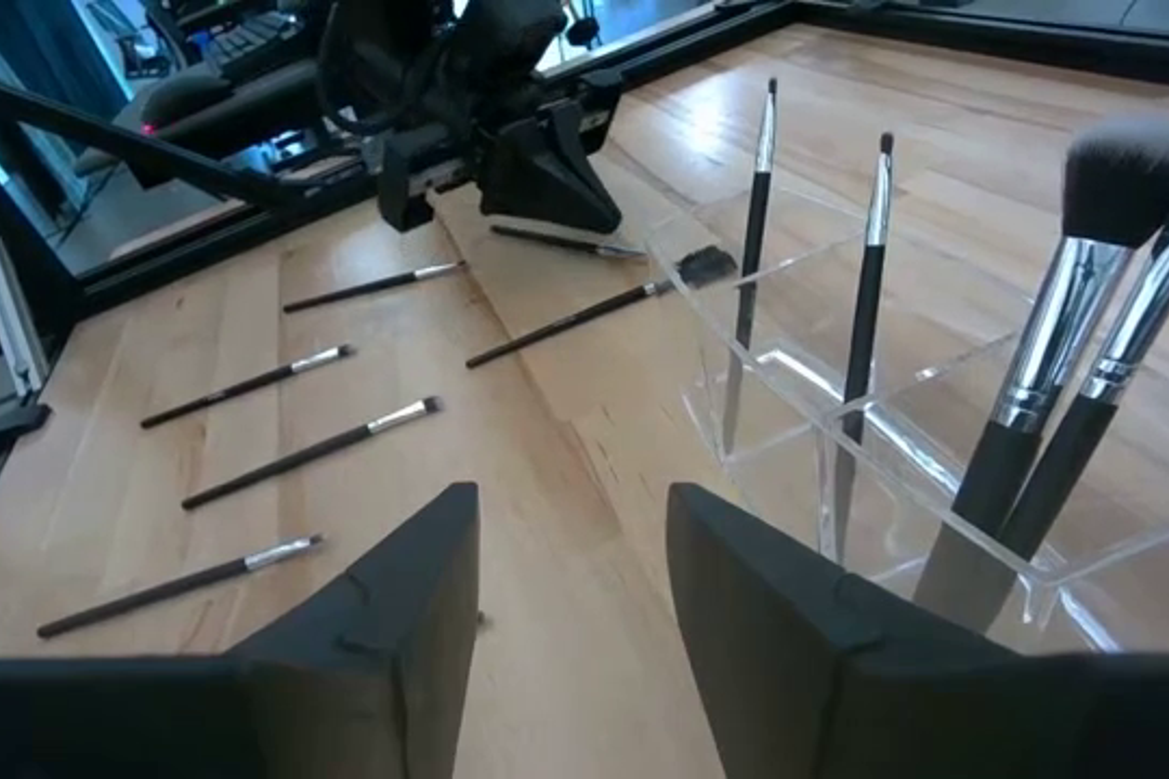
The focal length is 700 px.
Suppose someone pokes the silver ferrule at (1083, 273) so it slides left in the picture; does it go away from the centre or toward the centre of the frame? Answer: toward the centre
In a vertically flipped version of this photo, is the silver ferrule on the right or left? Answer: right
